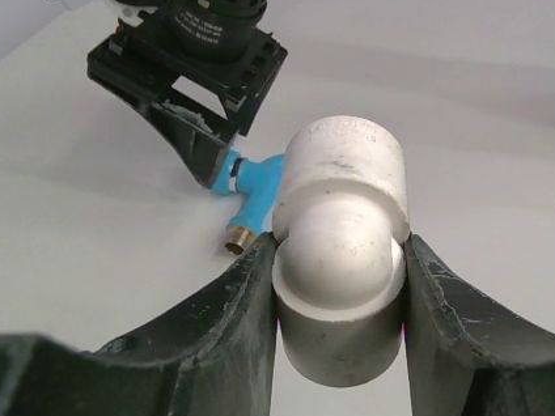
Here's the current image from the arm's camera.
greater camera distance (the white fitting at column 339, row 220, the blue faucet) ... the blue faucet
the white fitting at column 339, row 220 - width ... 3.1 centimeters
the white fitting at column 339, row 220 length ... 7.0 centimeters
